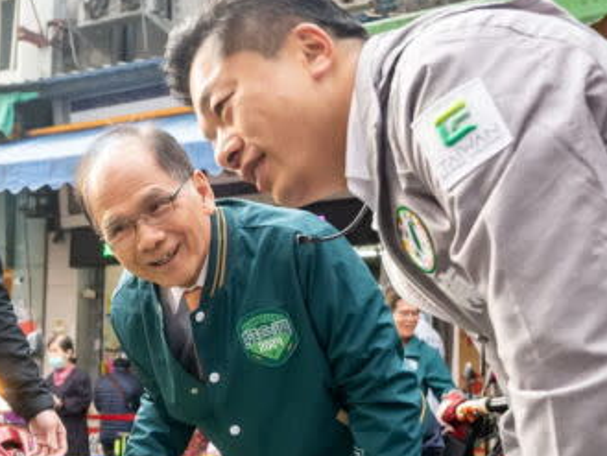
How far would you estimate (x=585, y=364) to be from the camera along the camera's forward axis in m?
1.40

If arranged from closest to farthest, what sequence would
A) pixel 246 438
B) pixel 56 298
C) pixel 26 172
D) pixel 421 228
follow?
pixel 421 228
pixel 246 438
pixel 26 172
pixel 56 298

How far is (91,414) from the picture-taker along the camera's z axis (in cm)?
1282

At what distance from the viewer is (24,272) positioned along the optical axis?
49.5 ft

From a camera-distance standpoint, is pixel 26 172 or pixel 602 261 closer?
pixel 602 261

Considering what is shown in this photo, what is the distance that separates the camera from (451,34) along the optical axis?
5.40 ft

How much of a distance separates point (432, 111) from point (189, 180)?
1.35 m

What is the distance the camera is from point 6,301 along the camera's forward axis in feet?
13.2

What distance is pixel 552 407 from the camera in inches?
55.3

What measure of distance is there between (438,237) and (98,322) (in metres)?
13.5

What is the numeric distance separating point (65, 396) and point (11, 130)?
4.81 metres

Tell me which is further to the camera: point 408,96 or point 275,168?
point 275,168

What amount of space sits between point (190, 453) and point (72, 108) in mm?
6697

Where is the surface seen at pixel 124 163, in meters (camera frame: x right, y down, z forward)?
(-0.42, -0.16, 2.75)

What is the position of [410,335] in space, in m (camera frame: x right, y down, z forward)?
(0.72, 0.75, 8.21)

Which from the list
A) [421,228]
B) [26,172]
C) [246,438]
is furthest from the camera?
[26,172]

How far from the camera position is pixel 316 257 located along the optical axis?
2779mm

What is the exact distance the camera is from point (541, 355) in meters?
1.43

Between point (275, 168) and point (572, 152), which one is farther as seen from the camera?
point (275, 168)

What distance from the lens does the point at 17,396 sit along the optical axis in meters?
3.90

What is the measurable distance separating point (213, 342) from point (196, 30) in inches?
33.3

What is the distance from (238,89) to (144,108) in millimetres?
12228

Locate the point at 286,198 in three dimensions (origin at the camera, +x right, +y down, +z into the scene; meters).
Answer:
(-0.03, -0.05, 2.10)
